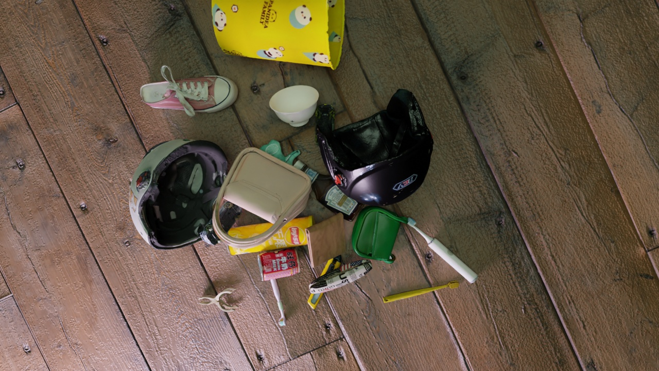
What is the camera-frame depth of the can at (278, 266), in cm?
115.0
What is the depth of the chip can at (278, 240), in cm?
115.3
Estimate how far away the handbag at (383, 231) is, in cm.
114.3
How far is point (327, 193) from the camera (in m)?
1.130
